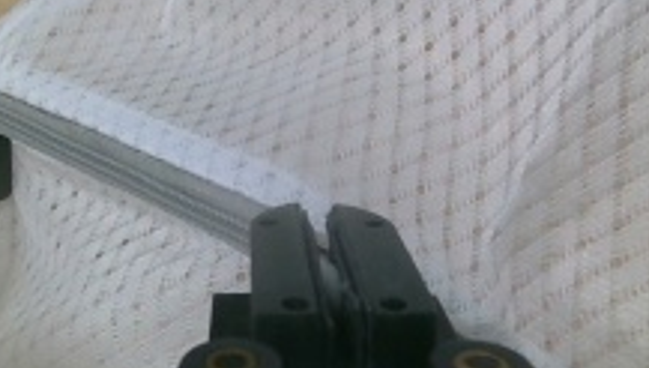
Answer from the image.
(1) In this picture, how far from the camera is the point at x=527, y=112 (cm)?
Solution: 14.5 centimetres
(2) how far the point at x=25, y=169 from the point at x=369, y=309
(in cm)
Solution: 13.4 centimetres
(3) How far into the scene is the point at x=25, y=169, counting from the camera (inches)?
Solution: 6.9 inches
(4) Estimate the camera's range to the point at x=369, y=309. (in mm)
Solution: 76 millimetres
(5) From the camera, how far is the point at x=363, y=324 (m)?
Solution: 0.077 metres
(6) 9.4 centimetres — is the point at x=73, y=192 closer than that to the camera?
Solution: nope
